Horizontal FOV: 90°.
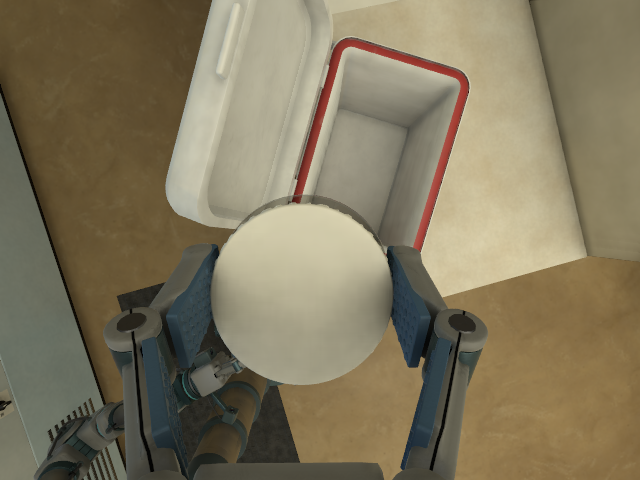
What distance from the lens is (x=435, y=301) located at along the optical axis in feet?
0.348

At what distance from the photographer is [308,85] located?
557mm

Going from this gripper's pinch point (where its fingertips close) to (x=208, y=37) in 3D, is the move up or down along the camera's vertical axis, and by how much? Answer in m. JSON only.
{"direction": "up", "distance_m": 0.224}

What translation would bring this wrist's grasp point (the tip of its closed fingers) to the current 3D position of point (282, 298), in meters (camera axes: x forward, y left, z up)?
(-0.009, 0.008, -0.006)

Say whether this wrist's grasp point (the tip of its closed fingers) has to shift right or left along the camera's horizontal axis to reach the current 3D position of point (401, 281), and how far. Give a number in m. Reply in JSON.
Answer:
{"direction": "right", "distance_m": 0.037}

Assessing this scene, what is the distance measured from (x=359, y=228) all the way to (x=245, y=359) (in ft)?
0.226

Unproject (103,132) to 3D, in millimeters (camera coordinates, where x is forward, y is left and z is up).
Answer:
(1700, 1146, 569)

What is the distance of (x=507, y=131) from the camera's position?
0.864m

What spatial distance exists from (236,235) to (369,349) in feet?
0.228

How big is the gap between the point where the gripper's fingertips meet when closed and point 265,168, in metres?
0.433

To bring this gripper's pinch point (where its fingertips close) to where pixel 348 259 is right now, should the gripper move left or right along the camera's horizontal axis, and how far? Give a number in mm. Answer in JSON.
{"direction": "right", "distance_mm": 18}

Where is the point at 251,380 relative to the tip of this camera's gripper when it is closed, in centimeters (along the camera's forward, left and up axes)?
(86.8, 20.7, -42.2)

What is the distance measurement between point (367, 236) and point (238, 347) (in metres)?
0.067

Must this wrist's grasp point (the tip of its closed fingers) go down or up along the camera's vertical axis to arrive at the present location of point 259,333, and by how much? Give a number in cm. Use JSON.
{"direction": "down", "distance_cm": 2.0}

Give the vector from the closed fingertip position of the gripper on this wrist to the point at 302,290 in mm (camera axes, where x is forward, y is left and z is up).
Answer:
(-9, 0, -3)

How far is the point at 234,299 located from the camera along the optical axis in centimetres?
12.6

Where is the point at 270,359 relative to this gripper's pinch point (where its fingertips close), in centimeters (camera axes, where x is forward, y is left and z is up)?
(-0.7, 1.3, -3.1)

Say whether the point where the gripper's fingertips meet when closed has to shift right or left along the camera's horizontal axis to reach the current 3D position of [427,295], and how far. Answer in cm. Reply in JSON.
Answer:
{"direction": "right", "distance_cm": 4.3}

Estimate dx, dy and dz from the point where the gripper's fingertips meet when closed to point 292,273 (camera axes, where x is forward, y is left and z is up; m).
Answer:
(-0.009, 0.004, 0.003)

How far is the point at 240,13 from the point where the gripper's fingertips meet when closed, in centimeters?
30.4
